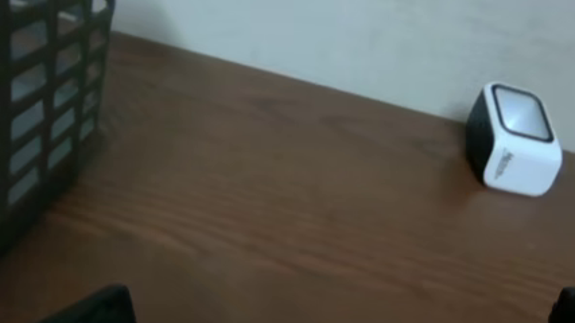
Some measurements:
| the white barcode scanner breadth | 119 mm |
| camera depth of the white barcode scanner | 473 mm |
